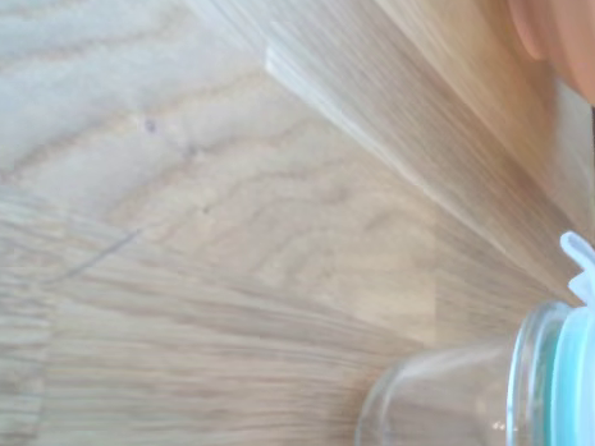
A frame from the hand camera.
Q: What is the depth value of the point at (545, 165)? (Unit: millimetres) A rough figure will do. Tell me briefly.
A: 401 mm.
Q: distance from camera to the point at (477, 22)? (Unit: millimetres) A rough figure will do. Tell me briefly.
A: It's roughly 334 mm from the lens.
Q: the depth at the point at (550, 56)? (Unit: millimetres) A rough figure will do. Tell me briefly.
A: Approximately 366 mm.
